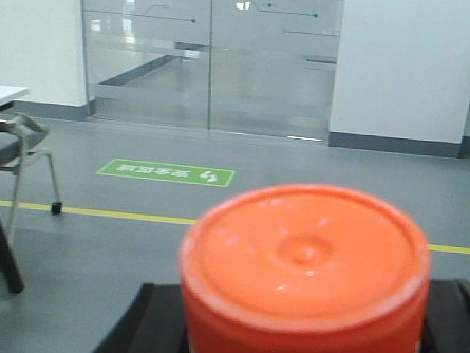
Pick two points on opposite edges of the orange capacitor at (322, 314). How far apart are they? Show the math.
Actual span ≈ 3.8 cm
Endpoints: (185, 314), (425, 314)
Apparent span = 425 − 185 = 240 px
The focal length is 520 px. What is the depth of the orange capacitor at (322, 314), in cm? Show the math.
Distance from the camera = focal length × actual span ÷ apparent span = 520 × 3.8 ÷ 240 = 8.2 cm
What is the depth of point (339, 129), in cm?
390.9
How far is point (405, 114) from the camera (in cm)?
384.9
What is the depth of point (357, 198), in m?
0.109
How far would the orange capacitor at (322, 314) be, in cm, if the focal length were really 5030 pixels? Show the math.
Distance from the camera = focal length × actual span ÷ apparent span = 5030 × 3.8 ÷ 240 = 79.6 cm
